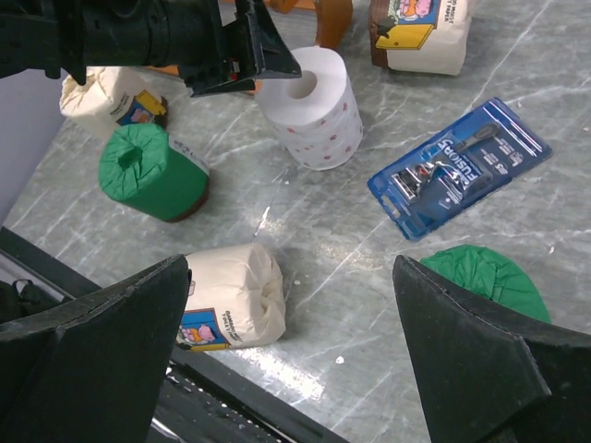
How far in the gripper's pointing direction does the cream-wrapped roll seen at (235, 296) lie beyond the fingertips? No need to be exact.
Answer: 9 centimeters
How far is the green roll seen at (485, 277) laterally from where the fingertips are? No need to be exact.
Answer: Right 16 centimeters
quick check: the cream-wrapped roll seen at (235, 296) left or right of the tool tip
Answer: Left
